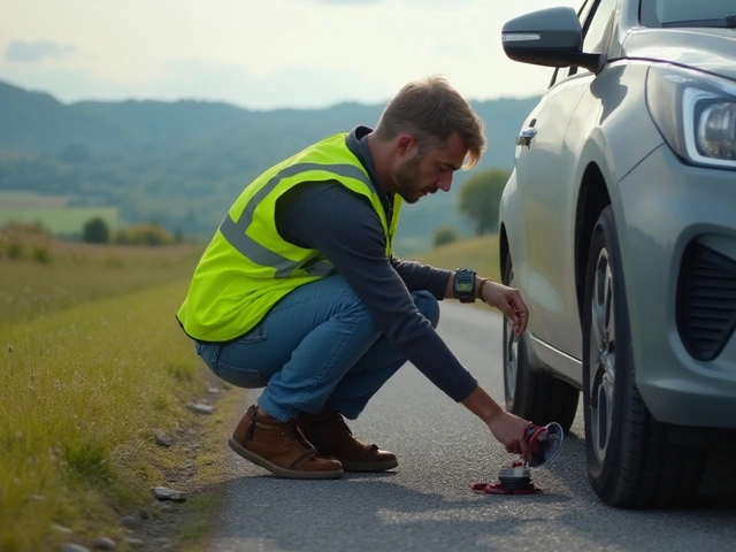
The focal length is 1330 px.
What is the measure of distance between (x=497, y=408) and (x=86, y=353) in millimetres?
2638

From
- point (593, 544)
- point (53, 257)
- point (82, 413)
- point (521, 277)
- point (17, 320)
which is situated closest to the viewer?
point (593, 544)

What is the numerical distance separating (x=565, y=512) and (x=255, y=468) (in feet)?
4.73

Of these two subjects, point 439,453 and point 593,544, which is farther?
point 439,453

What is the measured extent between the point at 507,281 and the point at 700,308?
2.79 metres

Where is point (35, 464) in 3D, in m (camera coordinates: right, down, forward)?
(-0.88, 0.50, 3.53)

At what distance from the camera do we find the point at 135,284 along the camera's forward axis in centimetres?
2338

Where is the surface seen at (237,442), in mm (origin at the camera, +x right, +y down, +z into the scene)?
(-469, 597, 4785)

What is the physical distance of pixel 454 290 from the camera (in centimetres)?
509

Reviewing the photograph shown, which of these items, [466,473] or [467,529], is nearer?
[467,529]

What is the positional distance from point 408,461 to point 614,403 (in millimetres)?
1537

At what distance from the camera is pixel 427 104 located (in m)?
4.42

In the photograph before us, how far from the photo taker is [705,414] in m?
3.34

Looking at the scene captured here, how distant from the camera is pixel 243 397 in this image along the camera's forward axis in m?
7.68

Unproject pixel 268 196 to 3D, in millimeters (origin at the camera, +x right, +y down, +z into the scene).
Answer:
(-339, -273, 4543)

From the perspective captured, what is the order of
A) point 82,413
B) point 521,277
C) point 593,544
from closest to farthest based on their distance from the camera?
point 593,544
point 82,413
point 521,277

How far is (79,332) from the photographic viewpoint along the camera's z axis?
7.75 metres

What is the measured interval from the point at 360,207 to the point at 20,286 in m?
10.4

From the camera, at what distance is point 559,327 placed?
485 centimetres

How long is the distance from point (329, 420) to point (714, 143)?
2118 millimetres

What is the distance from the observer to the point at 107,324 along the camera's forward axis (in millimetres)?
8883

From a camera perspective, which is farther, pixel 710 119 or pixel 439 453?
pixel 439 453

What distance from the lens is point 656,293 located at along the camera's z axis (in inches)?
134
